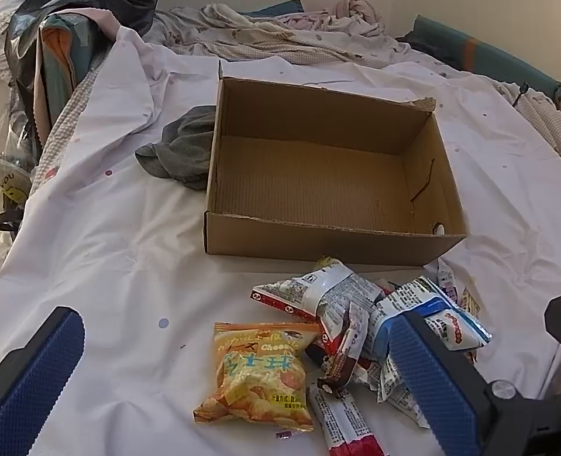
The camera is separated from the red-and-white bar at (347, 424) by 24.5 cm.
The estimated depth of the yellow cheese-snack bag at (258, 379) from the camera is 23.8 cm.
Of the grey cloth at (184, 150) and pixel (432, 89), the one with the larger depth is pixel (432, 89).
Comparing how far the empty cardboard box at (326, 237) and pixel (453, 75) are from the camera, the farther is pixel (453, 75).
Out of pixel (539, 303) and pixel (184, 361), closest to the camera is pixel (184, 361).
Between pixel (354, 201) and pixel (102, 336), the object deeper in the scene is pixel (354, 201).
